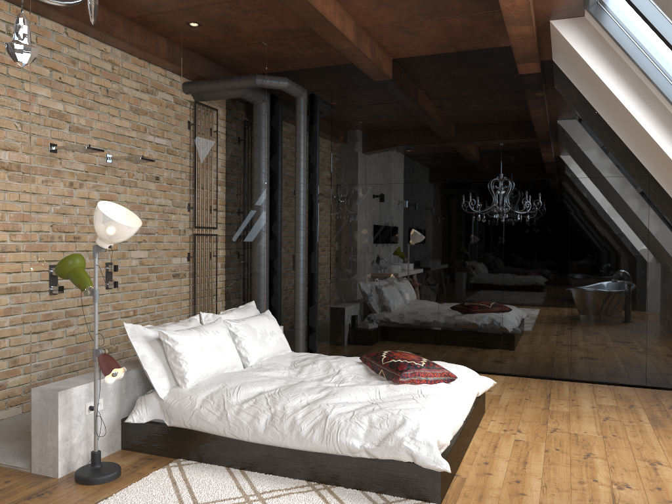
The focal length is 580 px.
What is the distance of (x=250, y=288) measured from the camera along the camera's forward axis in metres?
5.70

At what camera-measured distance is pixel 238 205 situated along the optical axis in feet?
18.0

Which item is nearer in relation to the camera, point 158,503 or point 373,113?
point 158,503

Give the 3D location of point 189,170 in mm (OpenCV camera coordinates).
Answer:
(-1195, -669, 4764)

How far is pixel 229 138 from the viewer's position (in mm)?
5314

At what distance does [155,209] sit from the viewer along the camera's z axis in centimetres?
437

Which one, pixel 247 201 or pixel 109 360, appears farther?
pixel 247 201

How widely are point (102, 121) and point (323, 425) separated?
2437 mm

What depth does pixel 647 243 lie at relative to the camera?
18.0 ft

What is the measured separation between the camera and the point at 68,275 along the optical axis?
3.39m

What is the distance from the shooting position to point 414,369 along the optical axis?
13.0ft

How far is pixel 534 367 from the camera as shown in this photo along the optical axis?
5.88m

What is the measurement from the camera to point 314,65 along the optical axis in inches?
262

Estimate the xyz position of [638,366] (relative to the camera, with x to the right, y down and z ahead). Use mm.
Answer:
(2881, 1089, 5537)

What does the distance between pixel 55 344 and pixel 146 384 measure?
71 centimetres

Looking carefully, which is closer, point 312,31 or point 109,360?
point 109,360

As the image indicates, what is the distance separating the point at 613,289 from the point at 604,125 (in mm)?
1591

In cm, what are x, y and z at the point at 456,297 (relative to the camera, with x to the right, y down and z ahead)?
(128, 48, 616)

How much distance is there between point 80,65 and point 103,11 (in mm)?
460

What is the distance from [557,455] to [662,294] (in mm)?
2539

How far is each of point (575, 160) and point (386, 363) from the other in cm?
304

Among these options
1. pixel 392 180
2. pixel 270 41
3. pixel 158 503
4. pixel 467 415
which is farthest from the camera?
pixel 392 180

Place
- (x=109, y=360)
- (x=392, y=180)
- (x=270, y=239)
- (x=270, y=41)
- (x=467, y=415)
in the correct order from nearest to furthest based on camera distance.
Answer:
(x=109, y=360) < (x=467, y=415) < (x=270, y=41) < (x=392, y=180) < (x=270, y=239)
